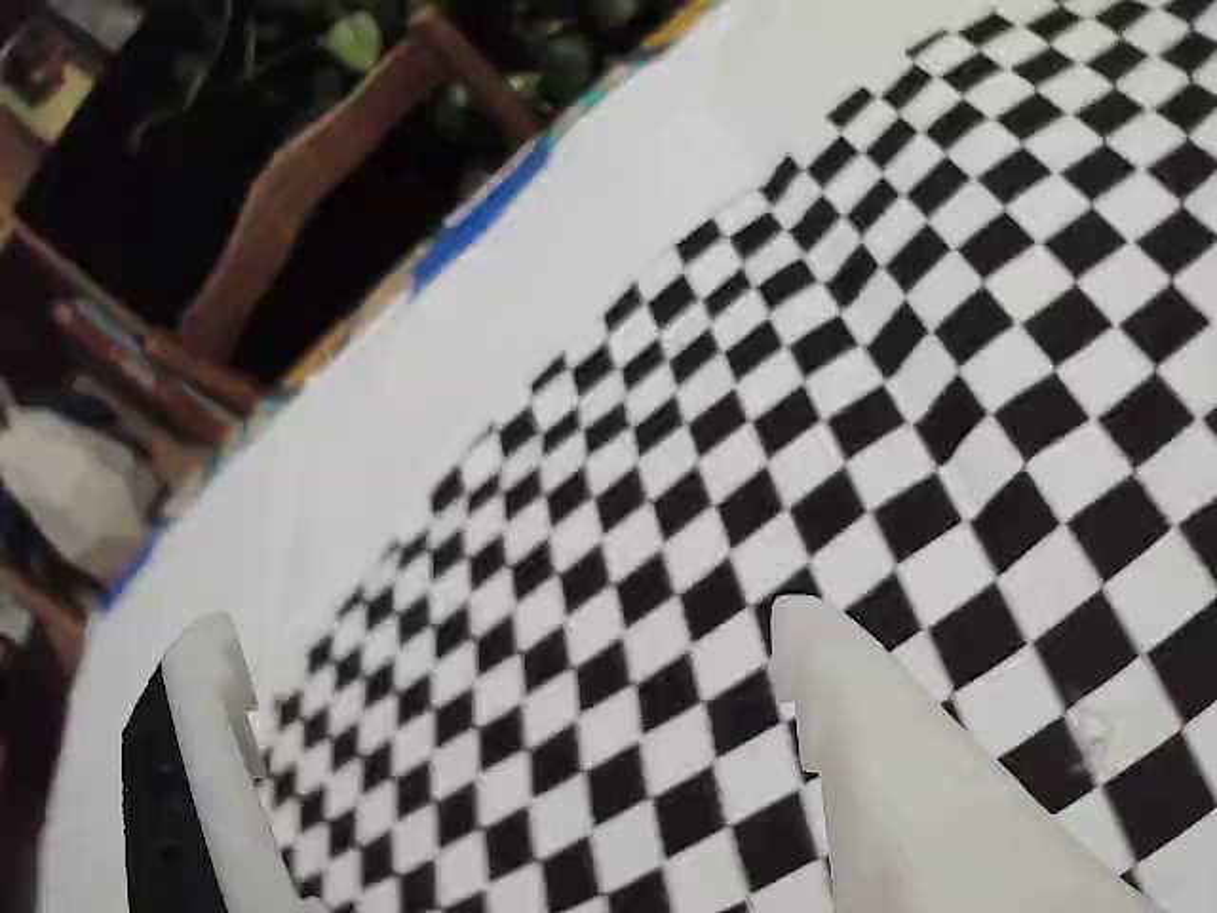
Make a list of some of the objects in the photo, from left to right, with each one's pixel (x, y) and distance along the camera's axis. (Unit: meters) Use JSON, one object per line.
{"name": "wooden chair", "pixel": [63, 622], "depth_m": 1.083}
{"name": "wooden chair", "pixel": [187, 369], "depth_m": 0.732}
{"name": "green leafy plant", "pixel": [352, 38], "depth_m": 0.884}
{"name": "black and white checkered cloth", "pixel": [947, 379], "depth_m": 0.270}

